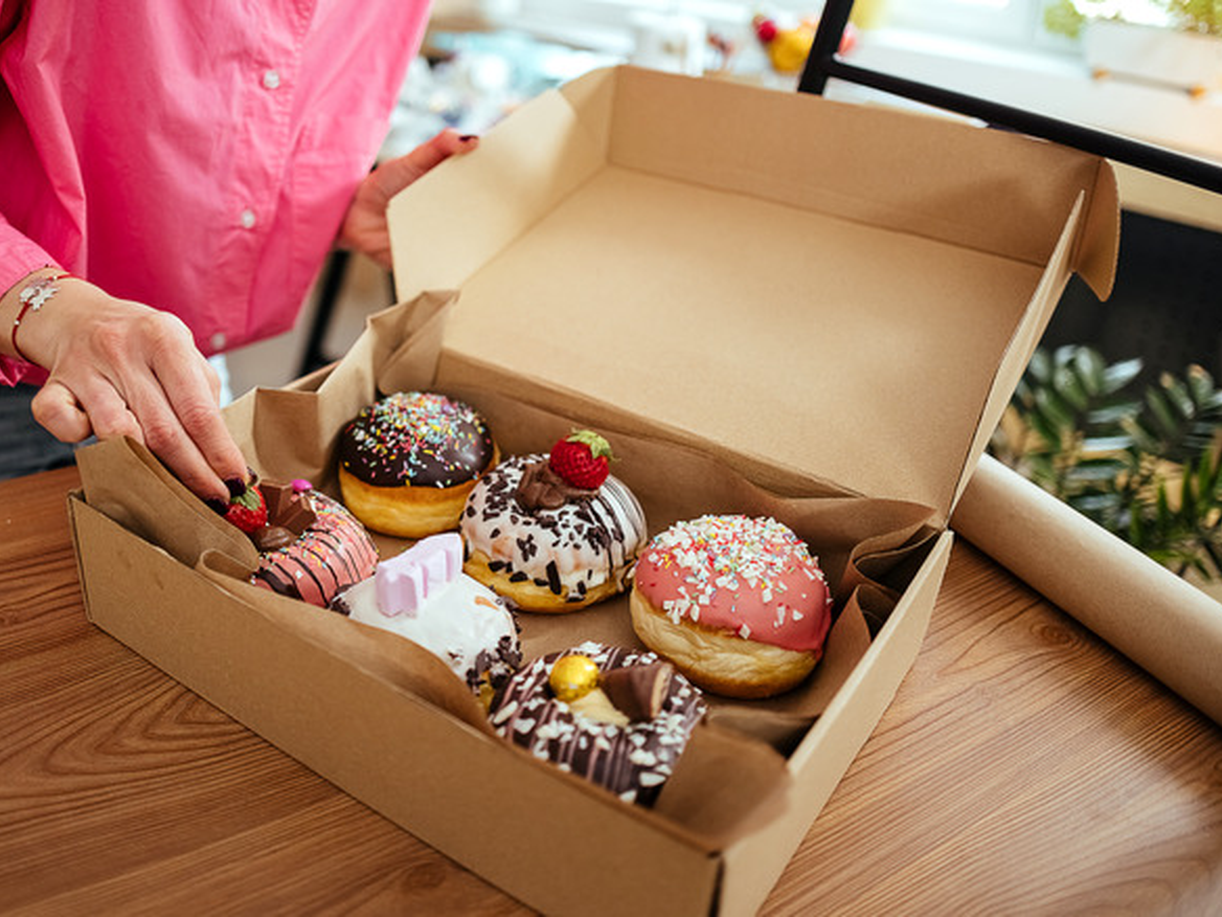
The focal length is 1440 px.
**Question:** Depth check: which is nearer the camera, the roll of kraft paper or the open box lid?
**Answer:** It's the roll of kraft paper.

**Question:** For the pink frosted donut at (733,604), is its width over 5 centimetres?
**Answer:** Yep.

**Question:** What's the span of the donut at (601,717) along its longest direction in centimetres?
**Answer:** Roughly 7.9 centimetres at its longest.

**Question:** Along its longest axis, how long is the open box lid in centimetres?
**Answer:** I'd say 38.9 centimetres.

